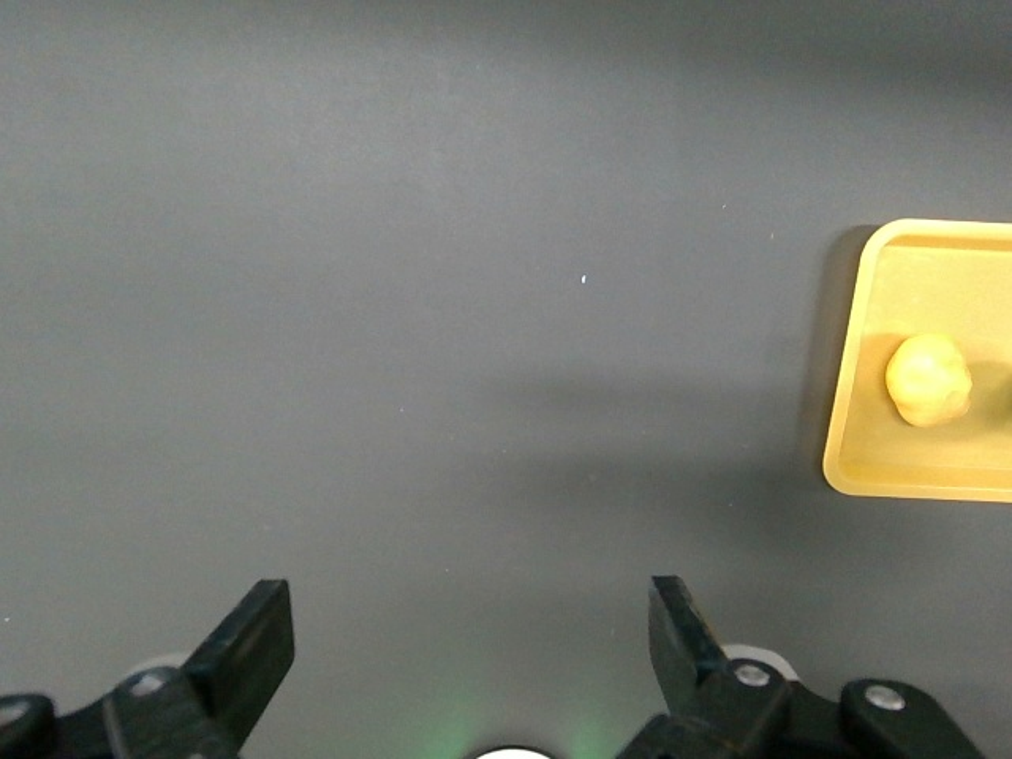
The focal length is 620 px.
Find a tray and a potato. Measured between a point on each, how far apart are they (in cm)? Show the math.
Tray: at (884, 468), depth: about 61.8 cm
Potato: at (928, 381), depth: about 54.6 cm
Gap in the image plane: about 8.8 cm
Depth gap = 61.8 - 54.6 = 7.2 cm
Total distance = sqrt(gap in the image plane^2 + depth gap^2) = sqrt(8.8^2 + 7.2^2) = 11.4 cm
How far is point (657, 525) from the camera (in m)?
0.642
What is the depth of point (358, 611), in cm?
67.5
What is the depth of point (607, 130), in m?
0.545
